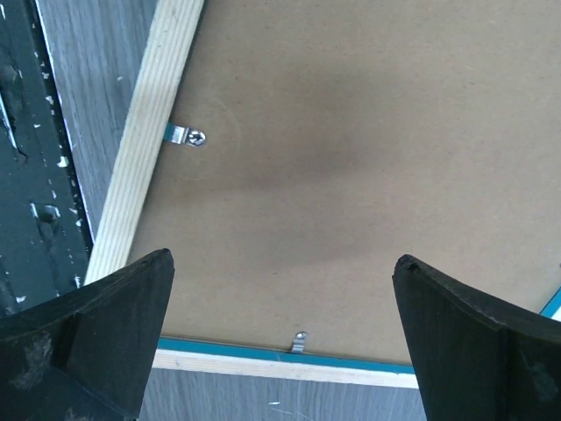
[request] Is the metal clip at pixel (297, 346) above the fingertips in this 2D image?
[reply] no
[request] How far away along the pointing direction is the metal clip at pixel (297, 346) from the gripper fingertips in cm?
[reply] 1.6 cm
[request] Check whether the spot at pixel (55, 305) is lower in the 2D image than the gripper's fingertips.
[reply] yes
